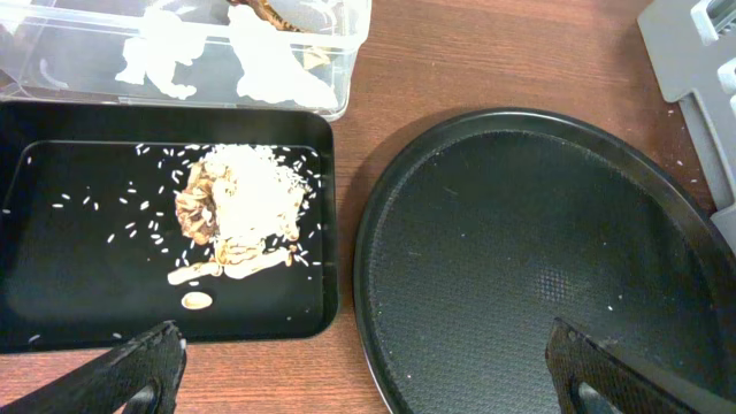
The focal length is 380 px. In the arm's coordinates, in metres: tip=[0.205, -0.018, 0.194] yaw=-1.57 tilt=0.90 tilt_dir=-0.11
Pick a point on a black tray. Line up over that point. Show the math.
Black tray: at (87, 292)
Going straight down, the gripper lands at: (327, 366)
Offset right in the picture ≈ -0.179 m
Offset up in the picture ≈ 0.047 m
Picture right, in the arm's axes = (cos(yaw), sin(yaw)) = (cos(-1.57), sin(-1.57)) = (0.001, -1.000)
Picture up, in the arm's axes = (-sin(yaw), cos(yaw)) = (1.000, 0.001)
Move = offset right × picture right + offset up × picture up = -0.179 × (0.001, -1.000) + 0.047 × (1.000, 0.001) = (0.047, 0.179) m
New position = tip + move = (0.205, -0.018) + (0.047, 0.179) = (0.252, 0.161) m
Distance to move = √(0.047² + 0.179²) = 0.185 m
Already lined up (within 0.02 m)? 0.185 ≥ 0.02, so no
